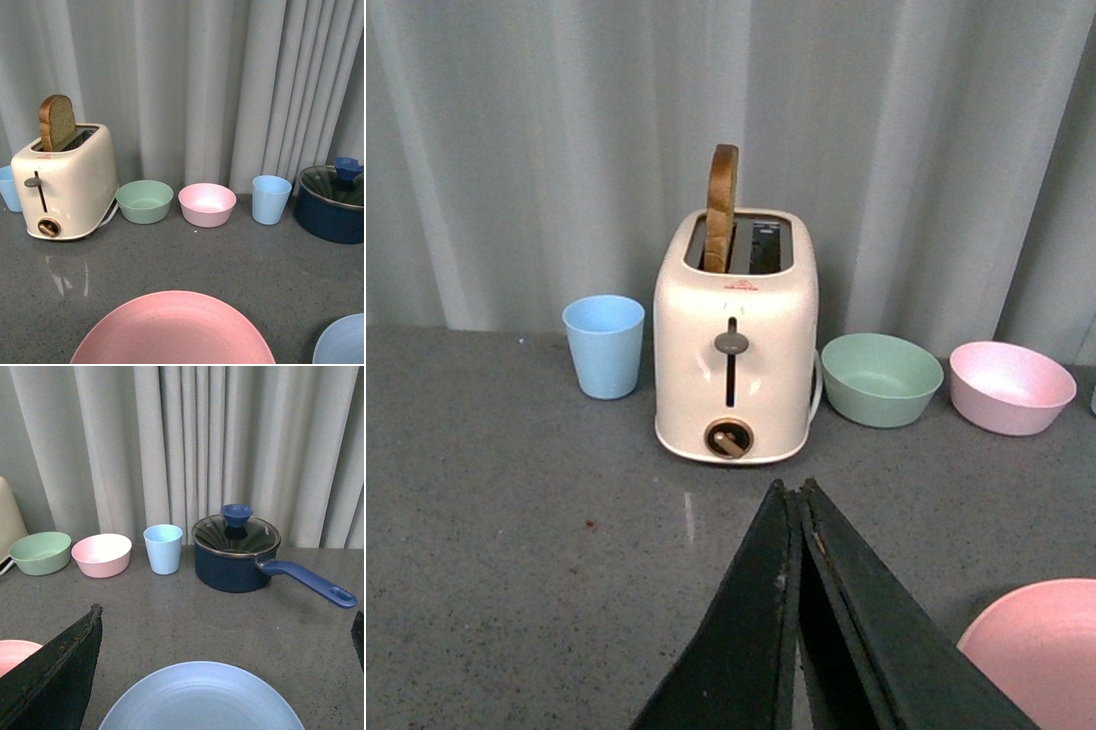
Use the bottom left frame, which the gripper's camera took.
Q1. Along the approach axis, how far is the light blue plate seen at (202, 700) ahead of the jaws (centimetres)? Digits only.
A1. 15.2

